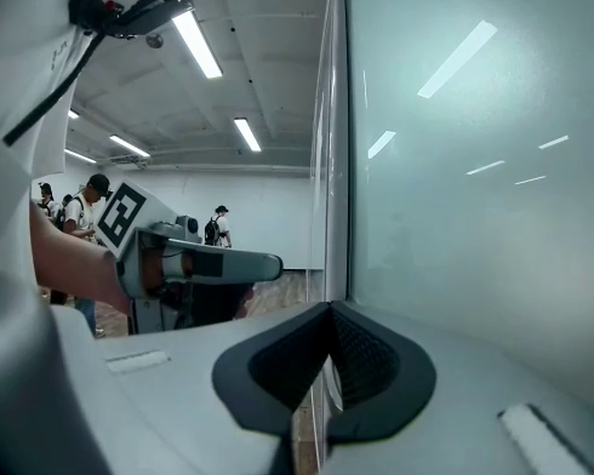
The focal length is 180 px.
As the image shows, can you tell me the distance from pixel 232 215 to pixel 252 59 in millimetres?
3298

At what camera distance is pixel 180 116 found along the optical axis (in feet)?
10.828

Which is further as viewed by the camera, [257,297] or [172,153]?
[172,153]

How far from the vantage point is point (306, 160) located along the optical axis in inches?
164.47

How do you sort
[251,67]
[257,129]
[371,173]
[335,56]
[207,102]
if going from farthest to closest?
[257,129], [207,102], [251,67], [335,56], [371,173]

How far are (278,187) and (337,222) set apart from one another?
4.210 meters

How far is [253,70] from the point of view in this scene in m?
2.263

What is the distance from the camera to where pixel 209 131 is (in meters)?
3.908

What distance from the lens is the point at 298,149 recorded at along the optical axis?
4.191m

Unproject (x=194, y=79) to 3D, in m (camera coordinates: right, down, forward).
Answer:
(-1.947, -2.654, 2.375)

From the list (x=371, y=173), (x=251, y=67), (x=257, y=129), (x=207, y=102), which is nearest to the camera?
(x=371, y=173)

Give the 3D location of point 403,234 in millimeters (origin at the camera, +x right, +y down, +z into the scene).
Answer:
(112, -1, 173)

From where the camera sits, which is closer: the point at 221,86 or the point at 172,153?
the point at 221,86

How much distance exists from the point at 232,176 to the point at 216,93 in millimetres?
1977

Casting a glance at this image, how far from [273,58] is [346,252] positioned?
323.7cm

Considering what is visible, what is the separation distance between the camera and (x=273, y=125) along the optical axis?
12.213ft

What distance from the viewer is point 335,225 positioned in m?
0.324

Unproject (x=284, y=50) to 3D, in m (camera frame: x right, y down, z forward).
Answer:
(-0.318, -2.682, 1.873)

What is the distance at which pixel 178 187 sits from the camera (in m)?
4.517

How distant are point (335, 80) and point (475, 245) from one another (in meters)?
0.431

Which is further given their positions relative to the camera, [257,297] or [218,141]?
[218,141]

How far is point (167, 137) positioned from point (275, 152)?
2964 millimetres

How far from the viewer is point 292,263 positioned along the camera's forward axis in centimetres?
432.4
